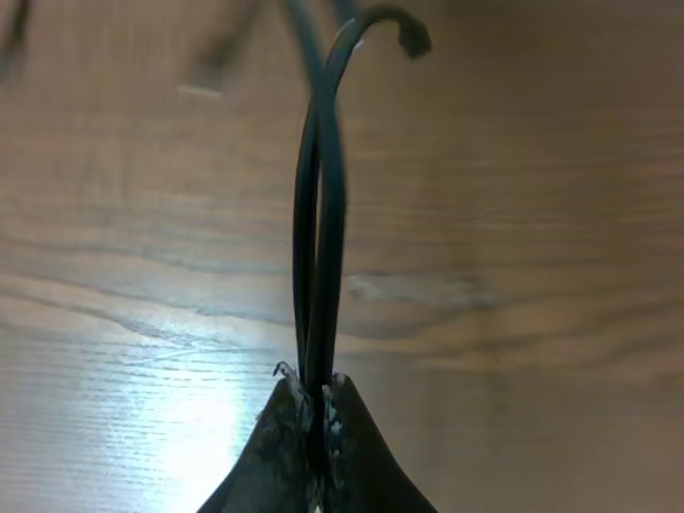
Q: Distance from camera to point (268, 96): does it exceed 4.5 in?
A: yes
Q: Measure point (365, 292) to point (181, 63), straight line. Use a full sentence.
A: The distance separating point (365, 292) and point (181, 63) is roughly 6.3 in.
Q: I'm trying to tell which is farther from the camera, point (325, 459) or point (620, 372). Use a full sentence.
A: Between point (325, 459) and point (620, 372), the one lying at greater depth is point (620, 372).
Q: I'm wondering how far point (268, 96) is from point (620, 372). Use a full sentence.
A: The actual distance between point (620, 372) and point (268, 96) is close to 10.1 in.
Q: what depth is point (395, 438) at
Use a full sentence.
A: The distance between the lens and point (395, 438) is 11.1 in.
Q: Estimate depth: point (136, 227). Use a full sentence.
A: Seen from the camera, point (136, 227) lies at a depth of 9.9 in.
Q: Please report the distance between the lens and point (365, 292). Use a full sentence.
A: From where the picture was taken, point (365, 292) is about 10.5 in away.
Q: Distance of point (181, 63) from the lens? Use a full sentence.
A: From where the picture was taken, point (181, 63) is about 9.4 in away.
